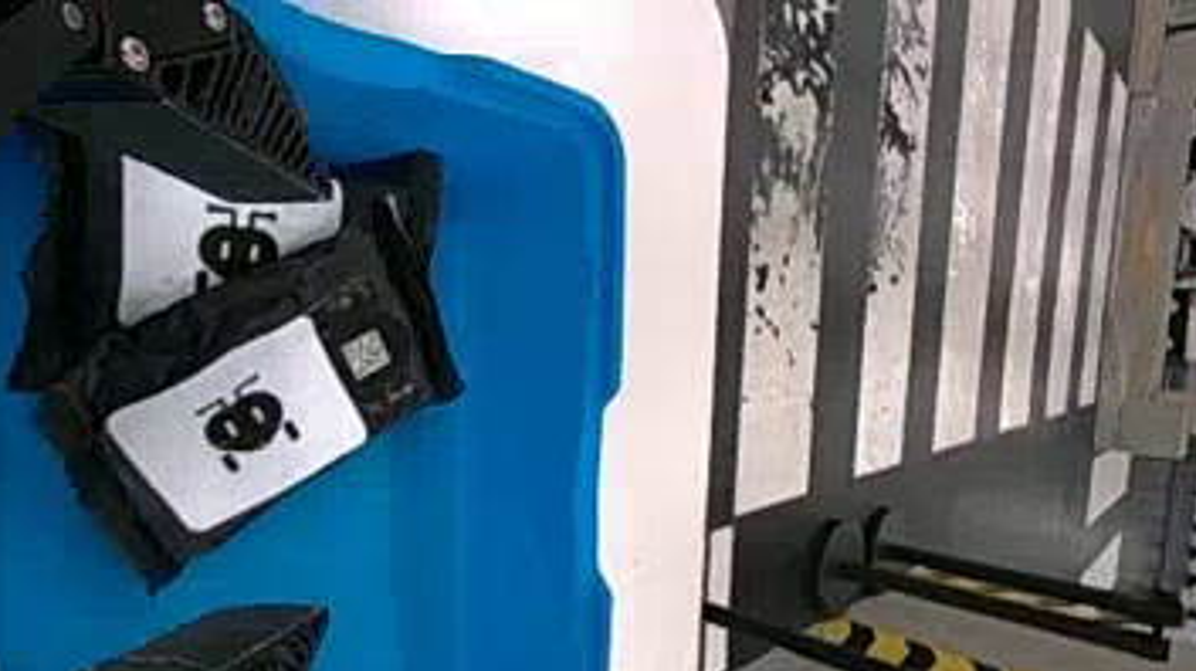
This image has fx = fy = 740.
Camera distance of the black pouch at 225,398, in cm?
23.2 cm
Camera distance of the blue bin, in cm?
34.3 cm
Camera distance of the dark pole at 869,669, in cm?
152.0 cm
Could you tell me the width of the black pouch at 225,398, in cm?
6.9 cm
